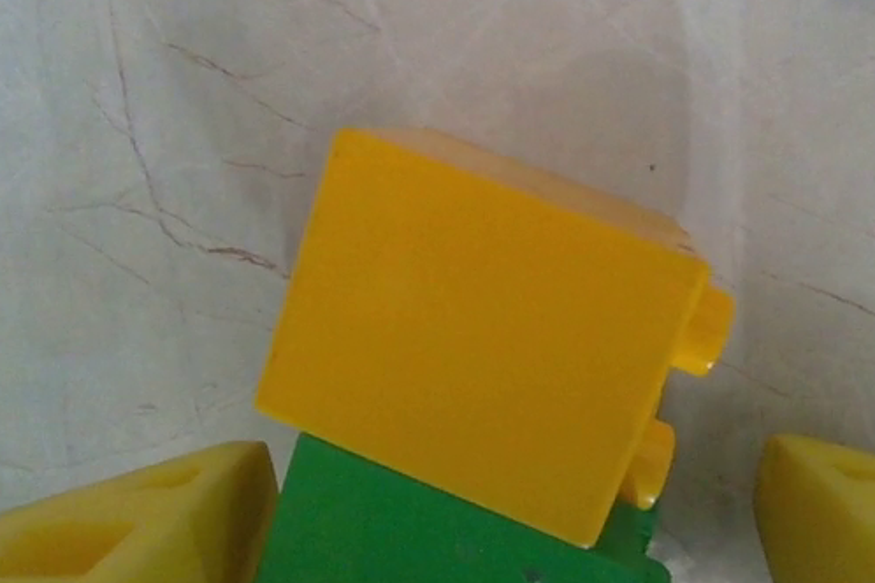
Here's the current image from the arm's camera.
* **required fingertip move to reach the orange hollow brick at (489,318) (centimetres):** 0.3 to the left / 3.4 up / 1.2 back
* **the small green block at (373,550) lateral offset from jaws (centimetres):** 1.5 to the left
